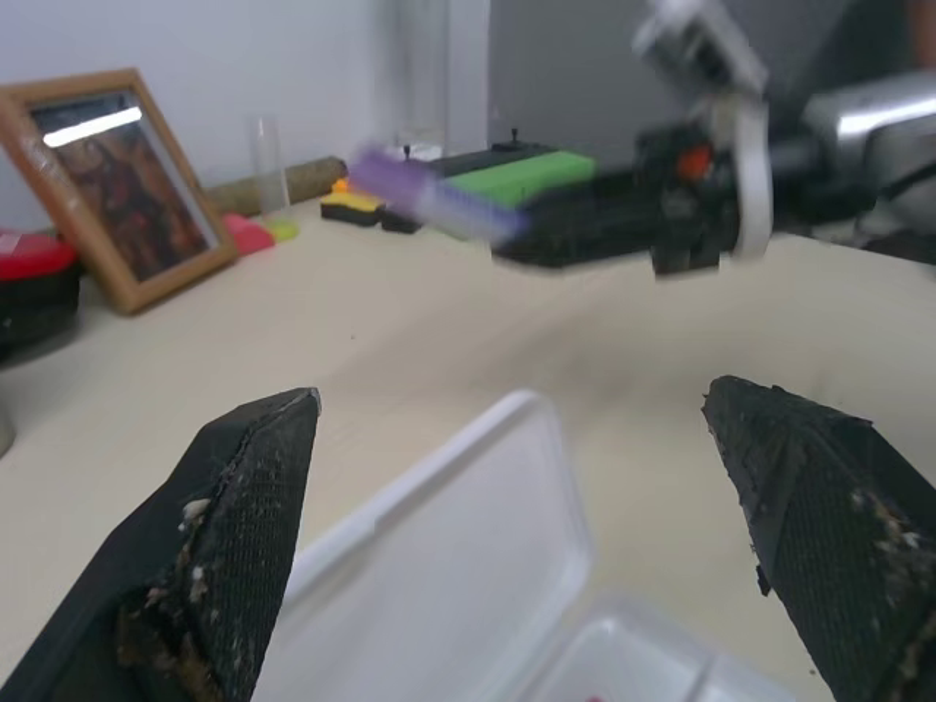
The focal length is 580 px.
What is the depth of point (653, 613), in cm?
22.9
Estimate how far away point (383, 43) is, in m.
0.75
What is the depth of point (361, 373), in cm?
38.0
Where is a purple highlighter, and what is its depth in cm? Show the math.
Position in the image: (417, 193)
Endpoints: (354, 161), (511, 238)
Size in the image = sqrt((511 - 354)^2 + (238 - 161)^2) = 175 px
Real size ≈ 7.7 cm
Distance from the camera = focal length * real size / size in the image = 580 * 7.7 / 175 = 25.5 cm
